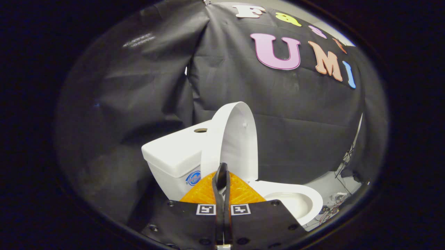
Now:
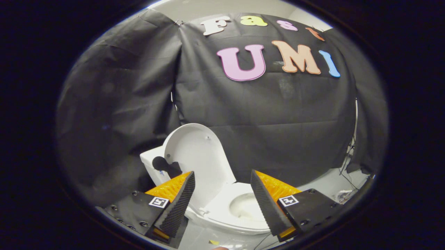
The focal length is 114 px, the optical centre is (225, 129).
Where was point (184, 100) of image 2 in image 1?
[202, 75]
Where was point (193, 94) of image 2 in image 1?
[215, 71]
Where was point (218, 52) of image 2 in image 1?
[252, 35]
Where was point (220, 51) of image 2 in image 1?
[254, 34]
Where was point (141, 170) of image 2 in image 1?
[143, 168]
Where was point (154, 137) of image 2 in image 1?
[163, 117]
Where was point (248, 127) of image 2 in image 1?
[273, 119]
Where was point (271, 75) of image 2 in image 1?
[303, 71]
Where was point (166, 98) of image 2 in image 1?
[182, 69]
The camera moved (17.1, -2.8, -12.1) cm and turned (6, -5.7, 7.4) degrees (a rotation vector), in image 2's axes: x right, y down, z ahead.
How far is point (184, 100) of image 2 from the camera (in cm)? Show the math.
Match in image 1: (202, 75)
Lens distortion: too large to triangulate
Depth by eye ≈ 71.1 cm
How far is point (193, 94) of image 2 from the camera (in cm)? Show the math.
Match in image 1: (215, 71)
Lens distortion: too large to triangulate
Depth by eye ≈ 70.4 cm
